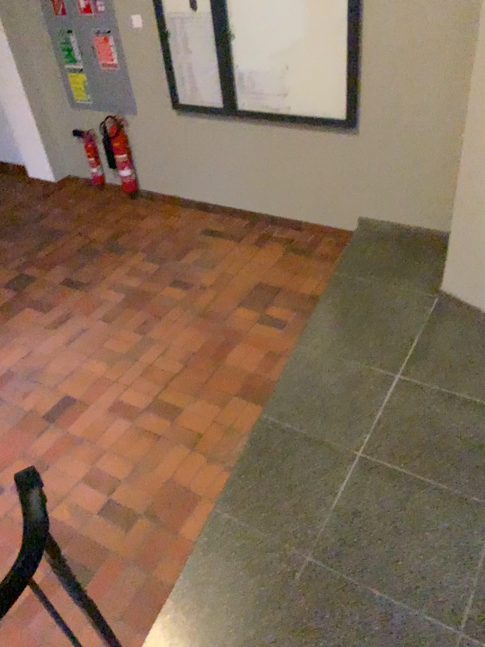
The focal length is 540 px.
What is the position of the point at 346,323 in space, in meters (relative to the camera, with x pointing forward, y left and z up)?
(3.15, -0.61, -0.04)

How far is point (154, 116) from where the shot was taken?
14.6 ft

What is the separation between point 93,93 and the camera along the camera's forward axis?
480cm

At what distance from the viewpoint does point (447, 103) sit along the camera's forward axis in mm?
3221

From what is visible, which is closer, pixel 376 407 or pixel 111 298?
pixel 376 407

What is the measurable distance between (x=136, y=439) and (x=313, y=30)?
2.68 meters

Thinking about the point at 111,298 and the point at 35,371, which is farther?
the point at 111,298

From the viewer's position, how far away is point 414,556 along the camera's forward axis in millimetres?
2066

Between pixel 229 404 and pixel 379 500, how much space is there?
999mm

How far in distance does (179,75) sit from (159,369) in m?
2.29

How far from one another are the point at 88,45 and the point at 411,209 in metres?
2.91

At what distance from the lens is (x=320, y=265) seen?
3959mm

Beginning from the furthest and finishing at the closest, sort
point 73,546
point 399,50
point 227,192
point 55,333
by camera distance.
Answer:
point 227,192 > point 55,333 > point 399,50 > point 73,546

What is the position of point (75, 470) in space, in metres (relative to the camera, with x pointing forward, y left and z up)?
(2.73, 0.84, -0.77)

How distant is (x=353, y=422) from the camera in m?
2.59

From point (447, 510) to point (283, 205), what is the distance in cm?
273

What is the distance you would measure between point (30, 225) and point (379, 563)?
415cm

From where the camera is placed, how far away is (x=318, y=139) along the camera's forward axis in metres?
3.79

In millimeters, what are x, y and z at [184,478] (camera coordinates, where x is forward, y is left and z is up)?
(2635, 278, -786)

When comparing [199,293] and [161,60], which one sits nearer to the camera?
[199,293]

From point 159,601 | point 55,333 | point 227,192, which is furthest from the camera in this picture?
point 227,192

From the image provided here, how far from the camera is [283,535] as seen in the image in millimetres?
2184

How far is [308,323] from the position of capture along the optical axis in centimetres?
320
